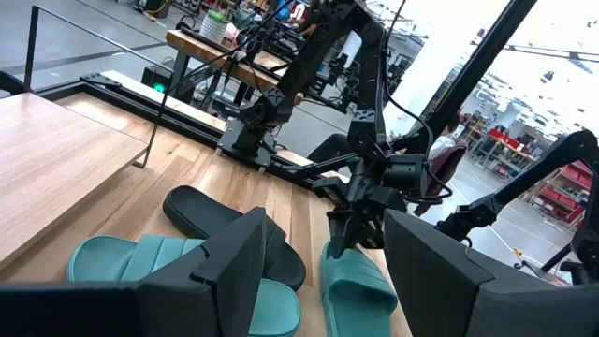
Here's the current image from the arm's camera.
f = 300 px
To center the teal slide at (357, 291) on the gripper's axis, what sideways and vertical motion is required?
right: 0.074 meters; down: 0.276 meters
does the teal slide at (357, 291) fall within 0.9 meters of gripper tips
yes
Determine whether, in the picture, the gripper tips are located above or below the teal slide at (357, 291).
above
